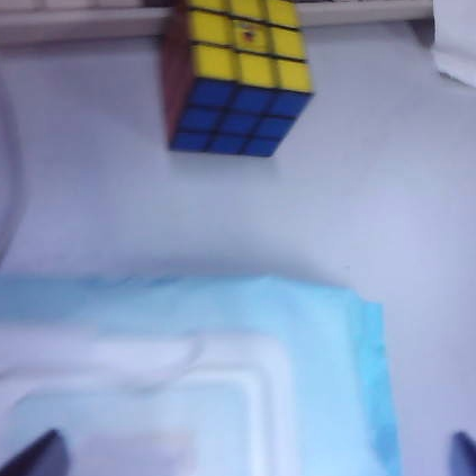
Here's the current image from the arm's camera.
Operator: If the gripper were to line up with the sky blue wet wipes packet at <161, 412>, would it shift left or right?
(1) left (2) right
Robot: (1) left
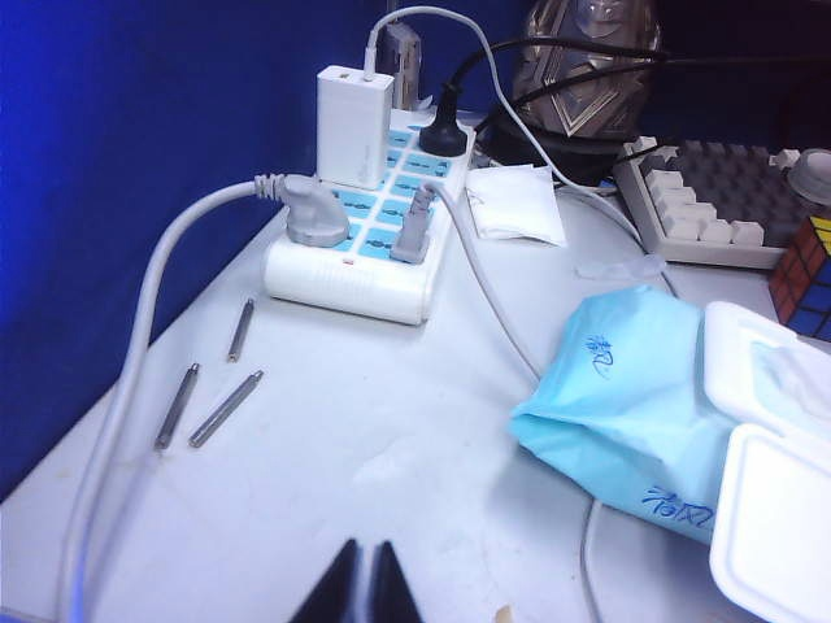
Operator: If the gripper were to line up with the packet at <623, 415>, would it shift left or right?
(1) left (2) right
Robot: (2) right
